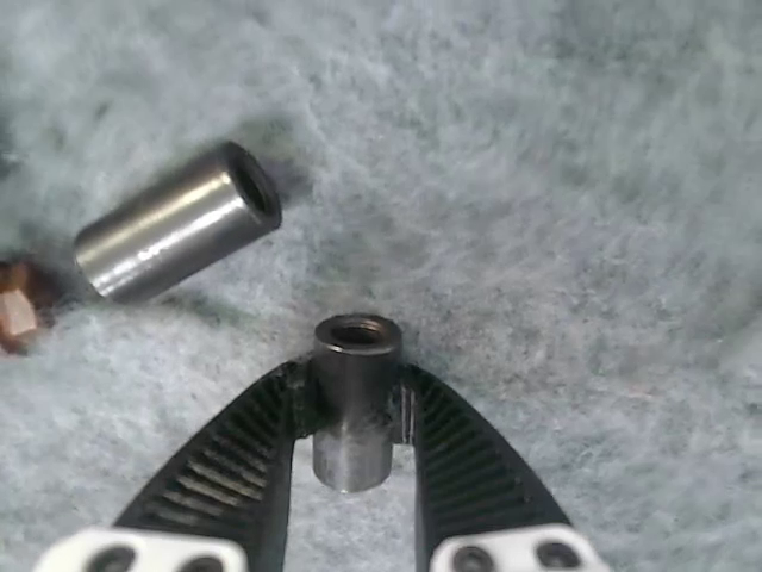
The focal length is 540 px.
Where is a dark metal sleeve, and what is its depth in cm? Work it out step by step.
Location: (216, 205)
Edges: (86, 276), (266, 176)
Size in the image = √((266 − 86)² + (276 − 176)²) = 206 px
Actual size ≈ 3.7 cm
Distance = focal length × actual size / size in the image = 540 × 3.7 / 206 = 9.7 cm
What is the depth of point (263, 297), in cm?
11.5
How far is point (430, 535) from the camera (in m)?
0.078
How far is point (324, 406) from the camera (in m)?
0.109
